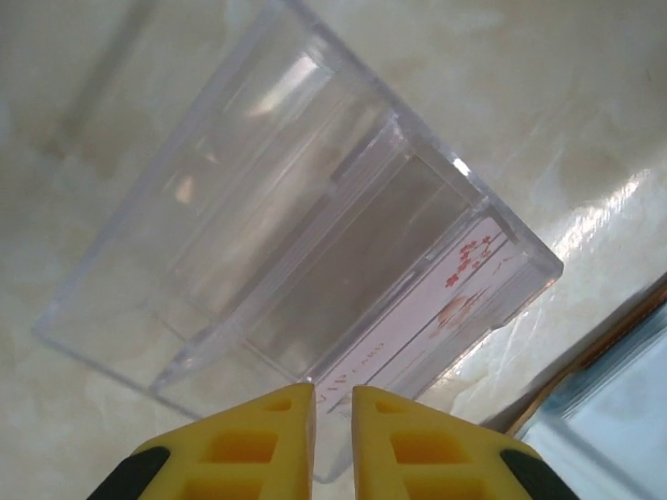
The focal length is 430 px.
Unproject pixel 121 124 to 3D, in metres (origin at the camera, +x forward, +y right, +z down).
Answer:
(0.151, -0.077, -0.045)

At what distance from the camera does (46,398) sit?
185mm

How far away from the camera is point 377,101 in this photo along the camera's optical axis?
147mm

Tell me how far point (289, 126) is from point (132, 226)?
2.83 inches

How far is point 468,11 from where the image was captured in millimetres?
139

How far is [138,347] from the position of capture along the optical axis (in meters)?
0.177

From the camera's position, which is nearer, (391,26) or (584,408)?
(391,26)

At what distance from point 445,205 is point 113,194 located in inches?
4.79

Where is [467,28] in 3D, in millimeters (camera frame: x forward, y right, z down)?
(141, 45, -74)

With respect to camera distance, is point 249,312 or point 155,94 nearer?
point 155,94

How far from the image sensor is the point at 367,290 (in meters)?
0.149

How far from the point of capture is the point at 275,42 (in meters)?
0.143

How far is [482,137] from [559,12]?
0.150 feet

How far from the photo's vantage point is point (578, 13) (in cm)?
13.9

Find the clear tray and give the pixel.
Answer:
(261, 194)

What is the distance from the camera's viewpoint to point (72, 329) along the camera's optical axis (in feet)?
0.574

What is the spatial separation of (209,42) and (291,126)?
0.039 metres
